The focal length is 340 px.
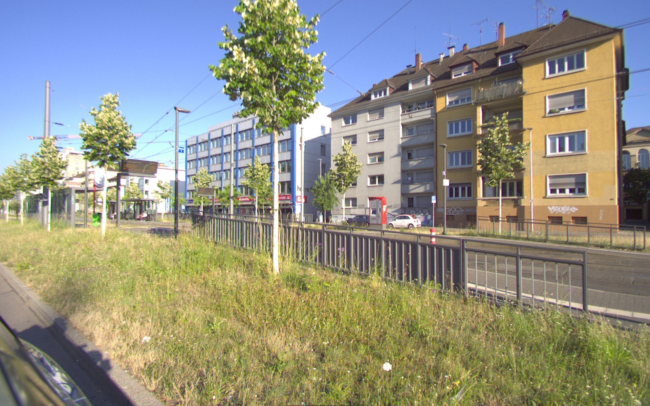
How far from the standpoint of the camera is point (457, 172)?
35836 millimetres

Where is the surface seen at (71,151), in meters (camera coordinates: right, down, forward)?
(-17.17, -3.41, 23.39)

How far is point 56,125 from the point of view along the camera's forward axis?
22.6m

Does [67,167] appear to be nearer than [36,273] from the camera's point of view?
No

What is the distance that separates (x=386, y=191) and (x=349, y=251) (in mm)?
35996

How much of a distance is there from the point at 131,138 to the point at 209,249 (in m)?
7.92

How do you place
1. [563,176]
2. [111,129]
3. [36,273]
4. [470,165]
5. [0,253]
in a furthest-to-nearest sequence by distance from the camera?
[470,165] > [563,176] > [111,129] > [0,253] > [36,273]

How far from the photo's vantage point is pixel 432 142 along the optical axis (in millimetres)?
37970

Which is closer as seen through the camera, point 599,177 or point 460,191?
point 599,177

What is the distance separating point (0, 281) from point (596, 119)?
3503cm

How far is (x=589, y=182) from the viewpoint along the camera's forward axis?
86.9ft

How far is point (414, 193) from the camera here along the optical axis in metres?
39.3

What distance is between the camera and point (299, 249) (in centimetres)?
615

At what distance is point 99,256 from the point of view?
8.98 meters

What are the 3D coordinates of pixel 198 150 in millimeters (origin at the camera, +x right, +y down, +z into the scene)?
(-26642, -10904, 74128)

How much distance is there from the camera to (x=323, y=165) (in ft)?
191

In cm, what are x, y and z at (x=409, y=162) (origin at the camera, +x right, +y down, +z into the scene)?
(1054, -455, 3970)

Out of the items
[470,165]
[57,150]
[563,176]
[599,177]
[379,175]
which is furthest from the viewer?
[379,175]

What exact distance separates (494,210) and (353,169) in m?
16.0

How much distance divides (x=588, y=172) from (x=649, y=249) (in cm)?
1704

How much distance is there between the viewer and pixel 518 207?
29653mm

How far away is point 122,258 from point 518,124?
32.4 meters

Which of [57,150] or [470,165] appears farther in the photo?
[470,165]
